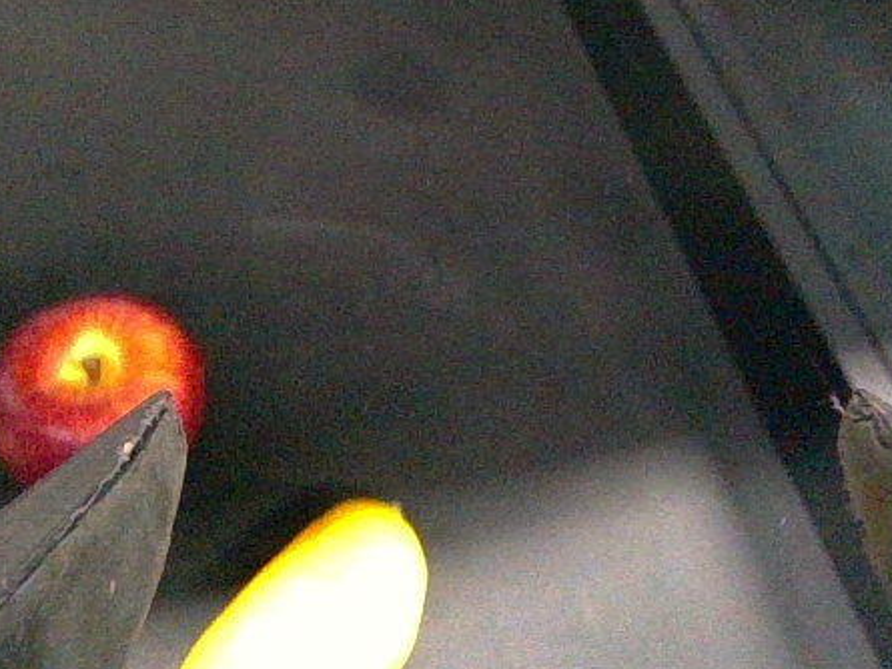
- From the camera's viewpoint, on which side of the black divider at (690, 185) is the mango at (307, 613) located: left or right?
- left
- If a depth map placed the black divider at (690, 185) at the distance where the mango at (307, 613) really is, would the mapped distance for the black divider at (690, 185) be too high or too low?
- too low
- A rope from the camera is just long enough to reach the black divider at (690, 185). Would it reach the mango at (307, 613) too?
- yes
- Which direction, left or right, do you sweep the mango at (307, 613) to get it farther from the gripper, as the camera sees it?
- left
- False or true: from the camera, it is false that the apple at (93, 379) is left of the black divider at (690, 185)?
- false
- Looking from the bottom of the picture upward, is the mango at (307, 613) seen later than the apple at (93, 379)?
- no
